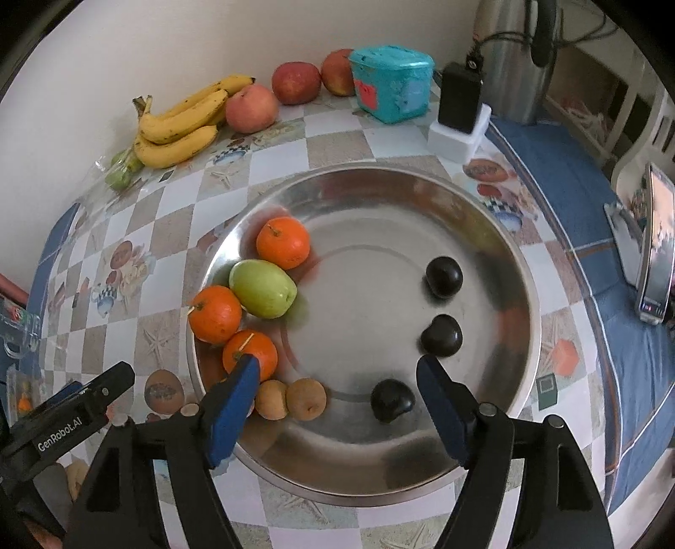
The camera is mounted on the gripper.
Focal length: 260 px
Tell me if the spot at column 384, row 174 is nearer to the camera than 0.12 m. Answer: Nope
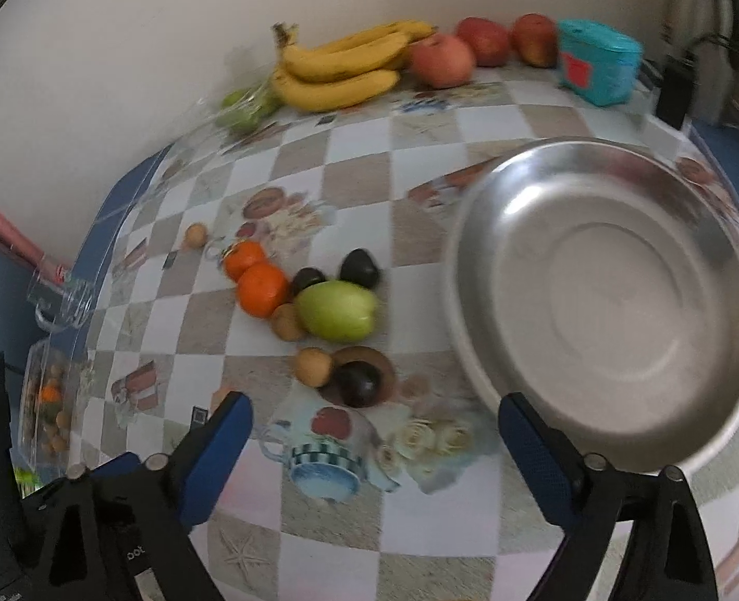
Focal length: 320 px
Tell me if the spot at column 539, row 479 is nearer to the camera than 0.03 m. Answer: Nope
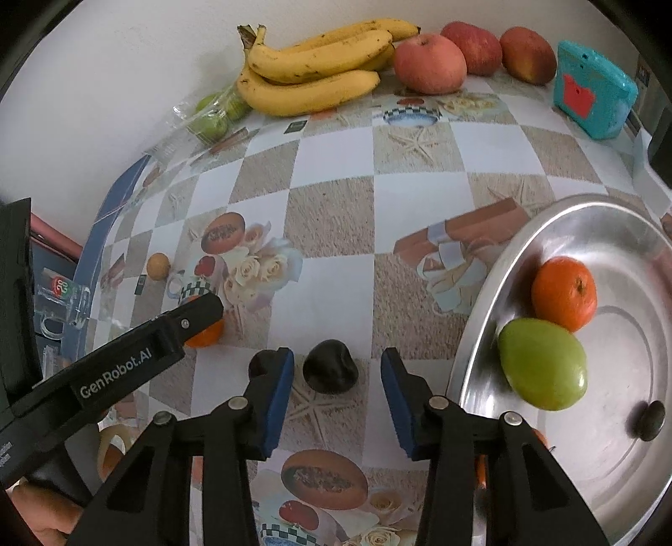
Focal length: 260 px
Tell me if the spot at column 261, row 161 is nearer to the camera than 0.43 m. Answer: Yep
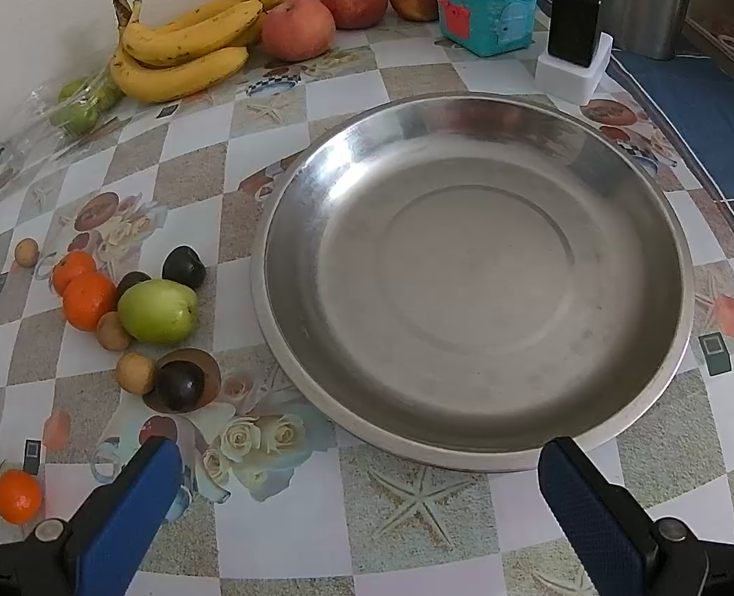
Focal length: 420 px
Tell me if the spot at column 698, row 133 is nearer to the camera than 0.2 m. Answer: Nope
